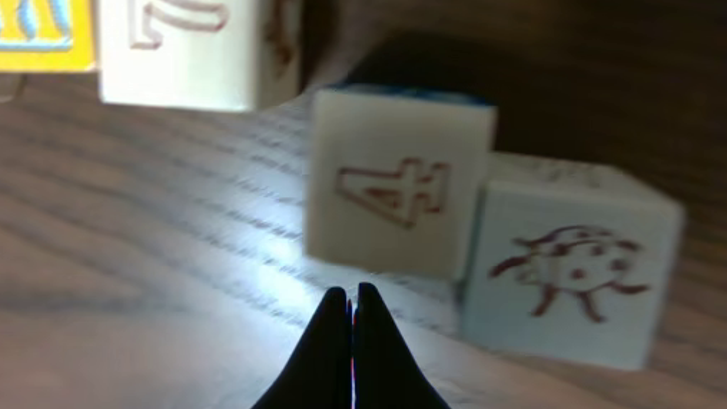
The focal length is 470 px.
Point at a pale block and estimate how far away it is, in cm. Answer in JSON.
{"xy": [578, 233], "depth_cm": 7.4}
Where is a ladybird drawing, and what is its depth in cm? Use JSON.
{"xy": [578, 262], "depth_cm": 7.5}
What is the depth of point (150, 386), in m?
0.128
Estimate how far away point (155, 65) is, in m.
0.079
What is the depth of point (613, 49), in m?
0.095
